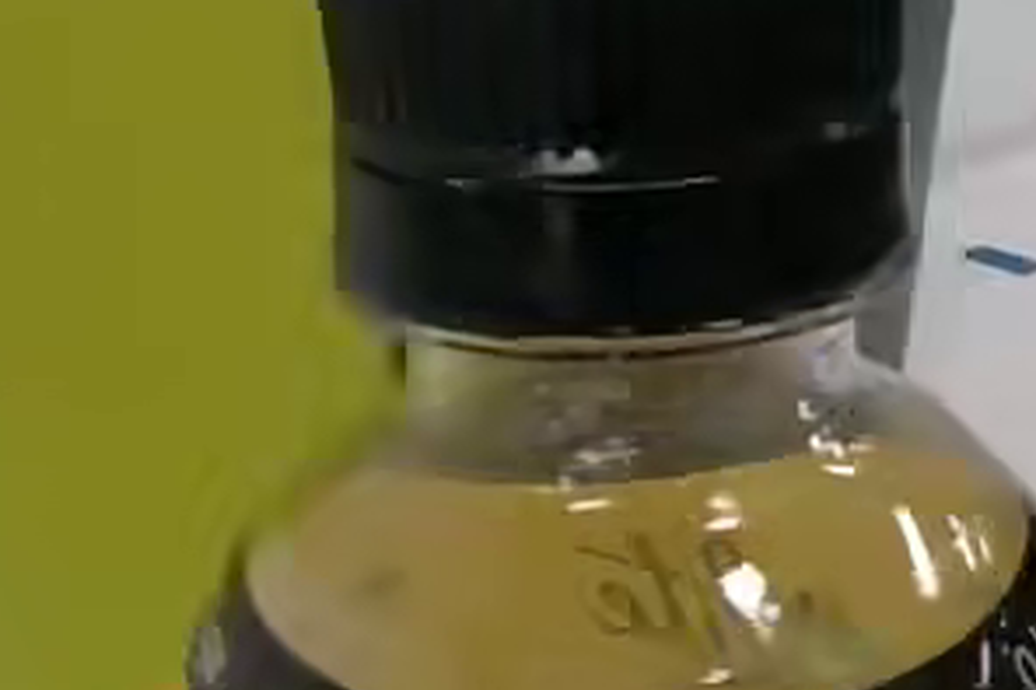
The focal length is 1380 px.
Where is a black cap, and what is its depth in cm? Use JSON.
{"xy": [565, 78], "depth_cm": 7.8}
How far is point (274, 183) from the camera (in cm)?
27.7
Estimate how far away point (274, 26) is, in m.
0.266
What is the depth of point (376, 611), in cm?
8.8
